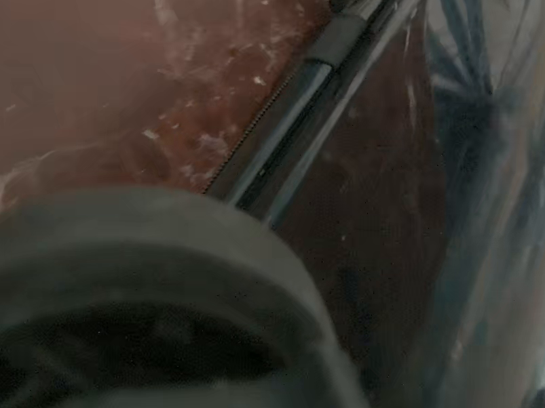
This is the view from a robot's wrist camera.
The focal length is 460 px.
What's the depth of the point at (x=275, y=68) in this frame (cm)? 32.0
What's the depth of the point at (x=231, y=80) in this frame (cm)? 30.0
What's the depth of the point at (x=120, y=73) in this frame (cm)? 26.0
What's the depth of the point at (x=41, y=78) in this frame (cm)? 24.0
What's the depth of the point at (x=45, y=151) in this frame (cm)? 24.1
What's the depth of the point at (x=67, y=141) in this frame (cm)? 24.6
